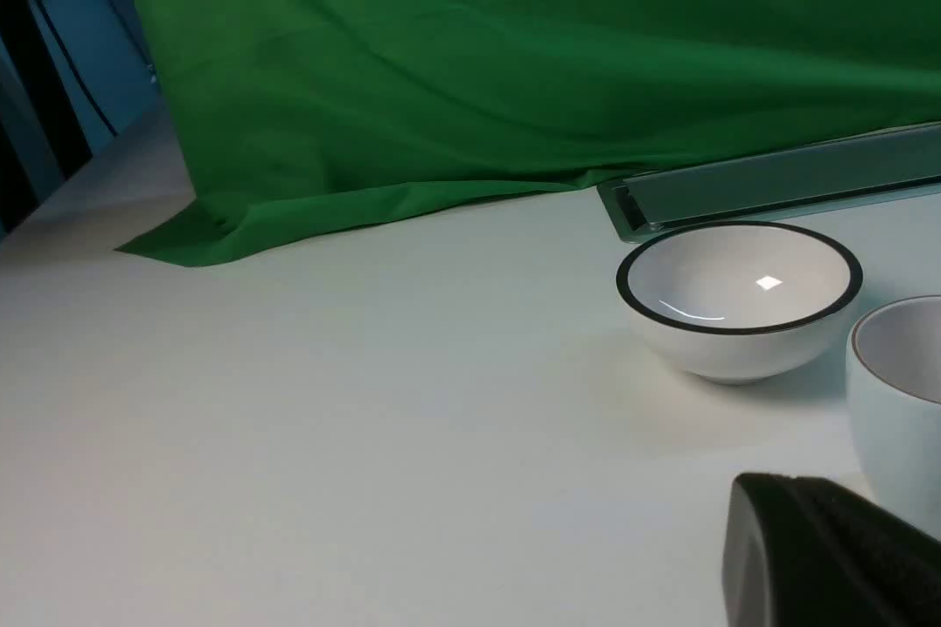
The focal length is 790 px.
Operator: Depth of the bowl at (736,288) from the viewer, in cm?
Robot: About 42.5cm from the camera.
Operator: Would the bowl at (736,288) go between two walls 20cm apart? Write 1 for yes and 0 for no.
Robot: 1
